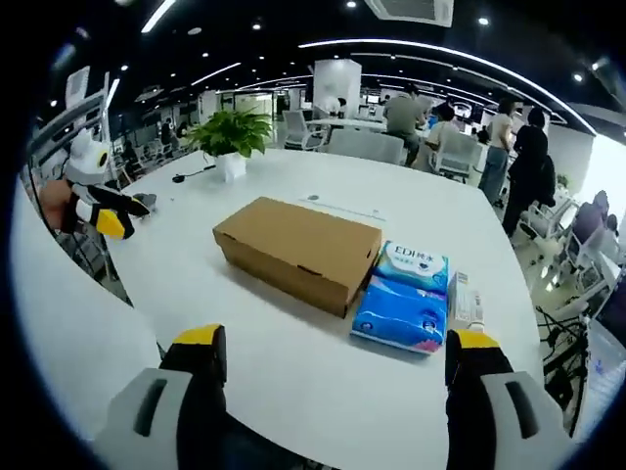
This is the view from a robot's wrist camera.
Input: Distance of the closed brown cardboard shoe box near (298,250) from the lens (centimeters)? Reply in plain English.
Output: The estimated depth of the closed brown cardboard shoe box near (298,250) from the camera is 33.2 centimeters.
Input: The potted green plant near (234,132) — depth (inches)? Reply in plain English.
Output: The potted green plant near (234,132) has a depth from the camera of 28.3 inches.
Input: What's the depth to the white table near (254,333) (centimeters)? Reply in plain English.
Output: From the lens, the white table near (254,333) is about 30.2 centimeters away.
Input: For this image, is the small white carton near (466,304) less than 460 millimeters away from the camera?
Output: yes
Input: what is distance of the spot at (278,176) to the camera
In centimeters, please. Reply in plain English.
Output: Relative to the camera, the spot at (278,176) sits at a depth of 85.5 centimeters.
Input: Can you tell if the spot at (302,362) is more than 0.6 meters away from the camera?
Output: no
